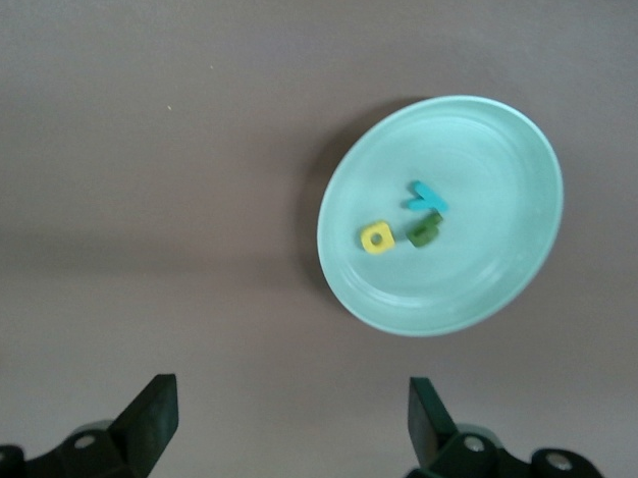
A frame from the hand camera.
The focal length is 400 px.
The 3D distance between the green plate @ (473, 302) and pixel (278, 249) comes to 18 cm.
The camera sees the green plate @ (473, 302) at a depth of 35 cm.
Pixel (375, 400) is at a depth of 40 cm.
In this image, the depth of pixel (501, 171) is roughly 31 cm.
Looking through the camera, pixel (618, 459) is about 50 cm away.
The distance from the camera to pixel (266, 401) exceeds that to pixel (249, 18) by 13 cm.
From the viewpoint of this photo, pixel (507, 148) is 30 cm away.
